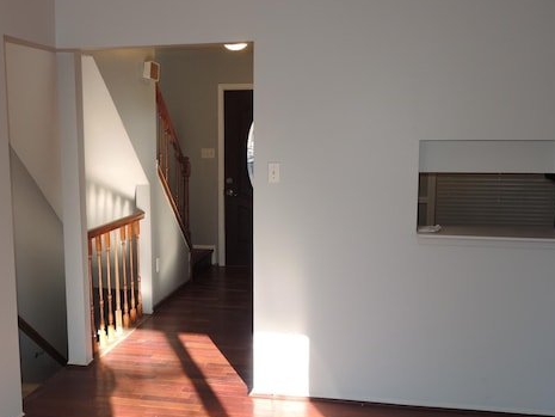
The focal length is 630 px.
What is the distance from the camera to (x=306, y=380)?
360 cm

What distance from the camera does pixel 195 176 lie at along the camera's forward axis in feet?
23.9

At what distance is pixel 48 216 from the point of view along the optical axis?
4738 millimetres

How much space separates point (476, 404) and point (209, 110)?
4667 mm

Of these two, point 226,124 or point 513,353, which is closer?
point 513,353

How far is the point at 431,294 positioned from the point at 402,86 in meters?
1.12

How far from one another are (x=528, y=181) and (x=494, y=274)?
0.67 metres

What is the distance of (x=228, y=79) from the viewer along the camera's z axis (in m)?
7.10

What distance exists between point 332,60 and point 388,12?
14.4 inches

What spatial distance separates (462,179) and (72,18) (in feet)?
7.90

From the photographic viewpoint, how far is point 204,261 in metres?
6.97

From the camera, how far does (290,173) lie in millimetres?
3486

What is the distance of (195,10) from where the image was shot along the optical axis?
3.45 m

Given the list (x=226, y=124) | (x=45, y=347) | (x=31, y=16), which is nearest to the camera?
(x=31, y=16)

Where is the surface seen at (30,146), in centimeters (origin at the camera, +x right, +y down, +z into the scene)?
(-161, -41, 408)

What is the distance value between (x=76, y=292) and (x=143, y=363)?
641 mm

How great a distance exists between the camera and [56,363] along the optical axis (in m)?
4.88

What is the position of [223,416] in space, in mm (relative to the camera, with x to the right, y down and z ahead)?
(-287, 1110, 3350)

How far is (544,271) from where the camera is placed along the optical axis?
3.36m

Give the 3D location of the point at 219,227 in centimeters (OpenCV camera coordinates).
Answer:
(-68, 22, 730)

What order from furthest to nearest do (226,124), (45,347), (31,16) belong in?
(226,124)
(45,347)
(31,16)

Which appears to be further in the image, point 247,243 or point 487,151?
point 247,243
